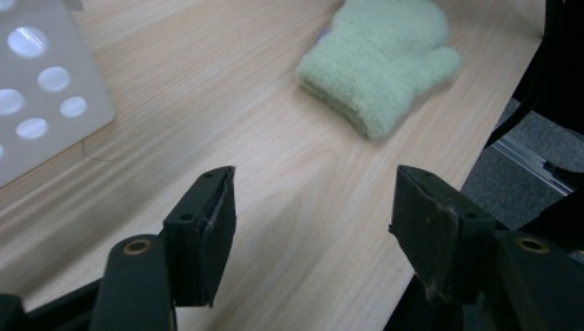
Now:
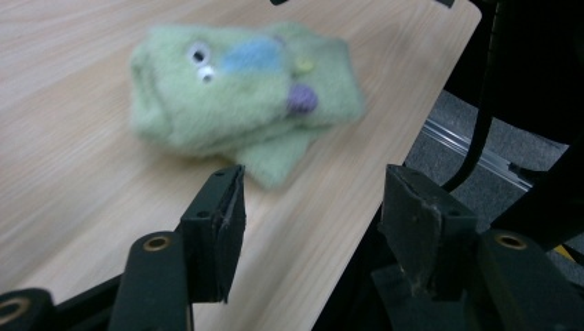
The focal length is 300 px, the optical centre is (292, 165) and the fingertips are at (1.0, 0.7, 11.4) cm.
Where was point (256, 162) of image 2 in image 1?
[374, 109]
